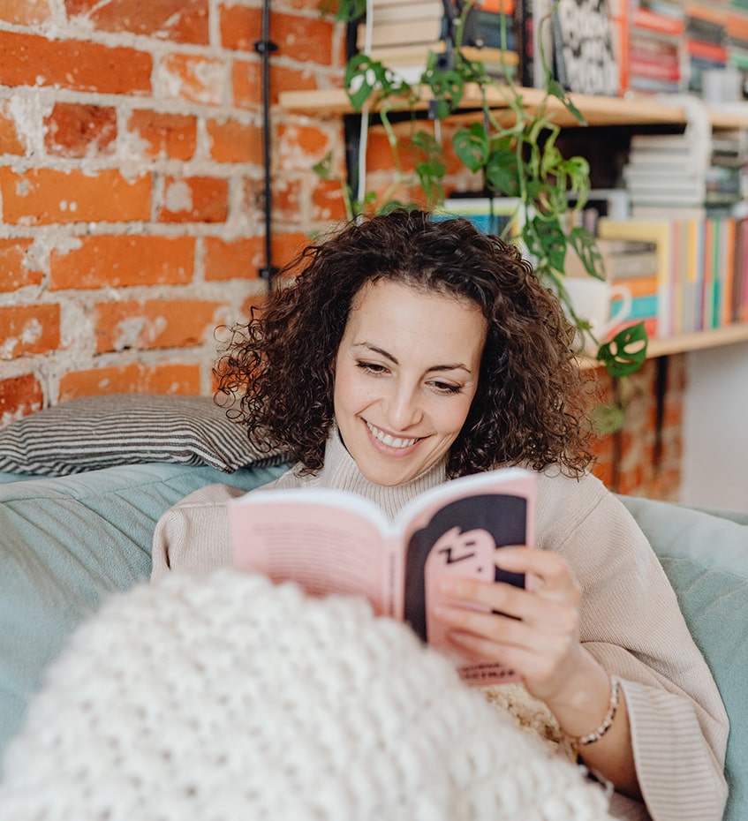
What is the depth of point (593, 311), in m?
2.008
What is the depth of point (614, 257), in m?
2.164
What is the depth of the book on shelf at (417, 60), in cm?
181.3
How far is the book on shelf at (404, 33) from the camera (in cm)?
182.9
